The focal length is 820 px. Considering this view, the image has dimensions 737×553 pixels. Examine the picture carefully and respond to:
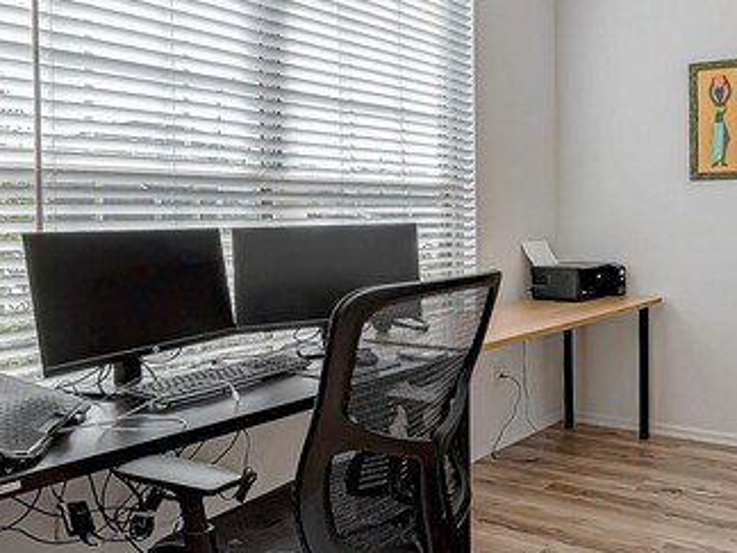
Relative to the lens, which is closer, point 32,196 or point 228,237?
point 32,196

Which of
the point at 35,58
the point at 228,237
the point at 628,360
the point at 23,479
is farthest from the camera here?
the point at 628,360

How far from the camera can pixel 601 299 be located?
4.03m

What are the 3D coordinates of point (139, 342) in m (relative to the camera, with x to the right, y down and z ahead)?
(-0.56, 0.16, 2.16)

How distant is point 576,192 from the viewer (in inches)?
172

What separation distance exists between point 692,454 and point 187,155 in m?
2.68

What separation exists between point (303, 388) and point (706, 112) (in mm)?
2693

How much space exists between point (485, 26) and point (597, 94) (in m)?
0.79

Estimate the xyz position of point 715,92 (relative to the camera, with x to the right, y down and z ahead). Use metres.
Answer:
(1.69, -0.90, 3.80)

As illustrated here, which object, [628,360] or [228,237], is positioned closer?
[228,237]

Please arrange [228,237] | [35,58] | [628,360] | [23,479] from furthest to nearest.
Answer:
[628,360] > [228,237] > [35,58] > [23,479]

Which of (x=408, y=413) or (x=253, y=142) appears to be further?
(x=253, y=142)

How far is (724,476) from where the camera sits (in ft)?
11.2

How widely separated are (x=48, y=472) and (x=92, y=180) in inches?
40.7

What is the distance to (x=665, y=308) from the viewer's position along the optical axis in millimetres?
4076

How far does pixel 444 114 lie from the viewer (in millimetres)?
3662

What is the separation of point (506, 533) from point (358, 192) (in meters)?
1.40

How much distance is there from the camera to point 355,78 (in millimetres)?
3190

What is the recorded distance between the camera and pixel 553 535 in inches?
115

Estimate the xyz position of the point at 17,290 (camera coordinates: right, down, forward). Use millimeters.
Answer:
(-884, 34, 2249)

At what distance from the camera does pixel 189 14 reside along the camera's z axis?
2.61 metres

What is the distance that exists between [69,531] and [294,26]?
5.76 ft

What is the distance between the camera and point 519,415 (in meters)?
4.18
